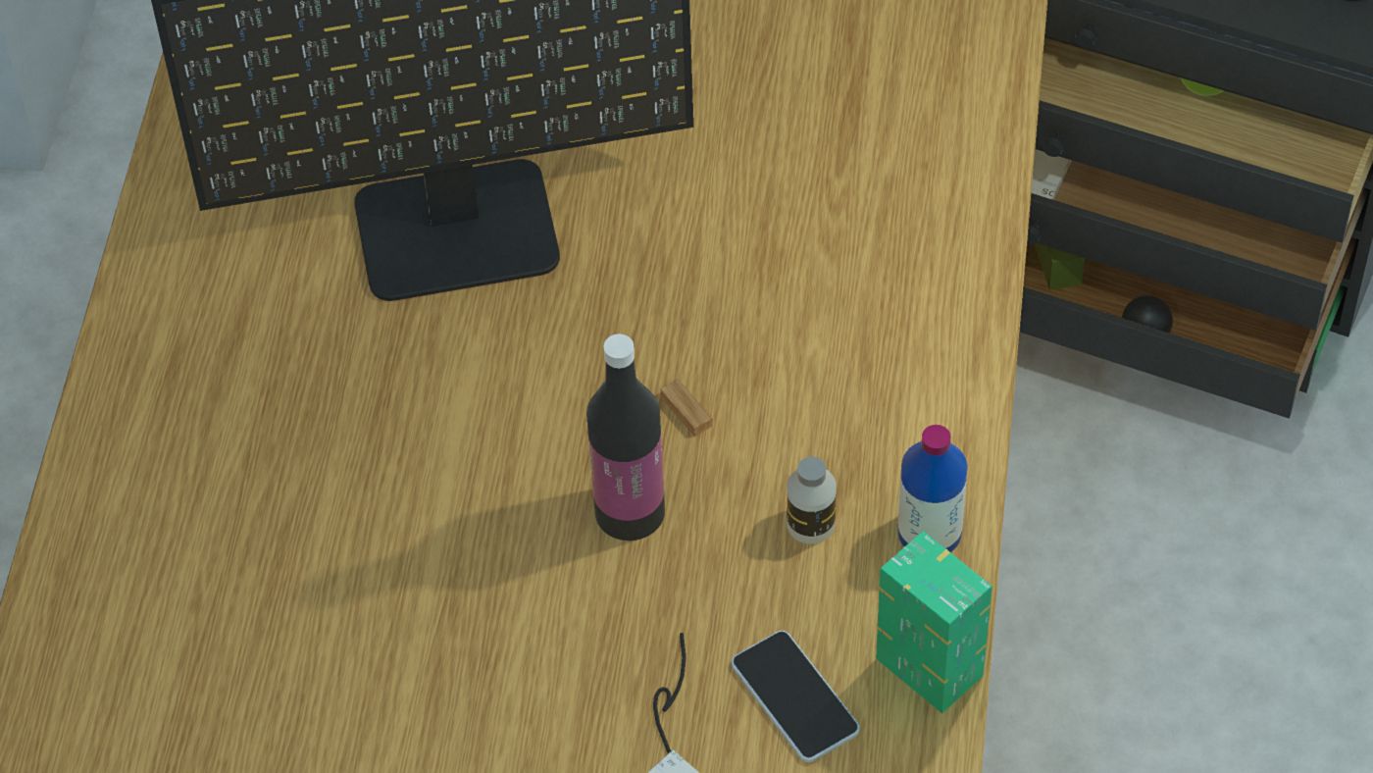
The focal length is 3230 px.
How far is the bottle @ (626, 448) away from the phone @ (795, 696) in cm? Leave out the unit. 31
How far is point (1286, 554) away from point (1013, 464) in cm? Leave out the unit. 37
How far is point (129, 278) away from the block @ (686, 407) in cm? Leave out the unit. 67
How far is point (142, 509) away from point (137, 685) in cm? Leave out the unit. 22
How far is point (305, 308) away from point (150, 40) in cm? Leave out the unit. 124
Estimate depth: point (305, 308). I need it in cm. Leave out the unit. 365
